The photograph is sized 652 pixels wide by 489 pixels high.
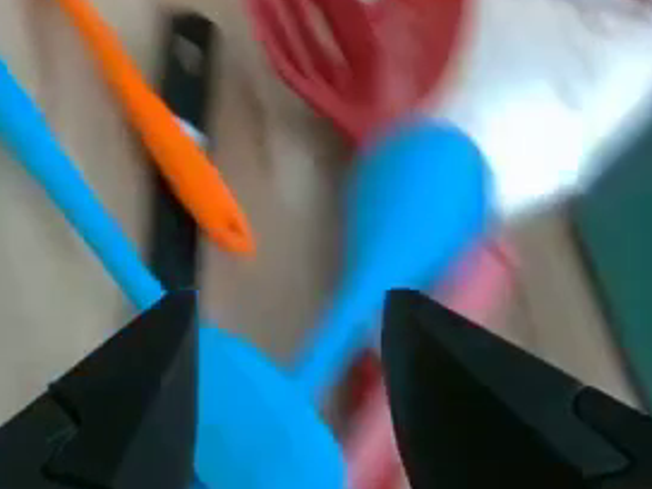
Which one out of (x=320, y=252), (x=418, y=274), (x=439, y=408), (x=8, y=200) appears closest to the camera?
(x=439, y=408)

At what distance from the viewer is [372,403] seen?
0.257 m

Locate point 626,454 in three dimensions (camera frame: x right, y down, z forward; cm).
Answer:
(2.4, 1.7, 6.8)

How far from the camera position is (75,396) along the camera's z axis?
0.237 feet

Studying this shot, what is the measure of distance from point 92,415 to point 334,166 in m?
0.266

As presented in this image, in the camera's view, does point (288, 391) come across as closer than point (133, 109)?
Yes

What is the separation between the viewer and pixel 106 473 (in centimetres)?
6.0

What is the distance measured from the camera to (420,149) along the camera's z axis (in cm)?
29.6

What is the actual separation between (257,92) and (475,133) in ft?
0.385

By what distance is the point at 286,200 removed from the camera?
30.7 centimetres

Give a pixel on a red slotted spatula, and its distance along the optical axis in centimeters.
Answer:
[305,32], 31.8 centimeters

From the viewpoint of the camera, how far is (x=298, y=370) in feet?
0.795

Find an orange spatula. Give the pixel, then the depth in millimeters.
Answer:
(89, 32), 286 millimeters

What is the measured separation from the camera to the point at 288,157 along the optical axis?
0.319 meters

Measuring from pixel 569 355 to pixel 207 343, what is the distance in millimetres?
186

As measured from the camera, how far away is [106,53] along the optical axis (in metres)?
0.283

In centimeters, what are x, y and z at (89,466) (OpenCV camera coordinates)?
(-1.9, 1.7, 6.0)

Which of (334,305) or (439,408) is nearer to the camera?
(439,408)
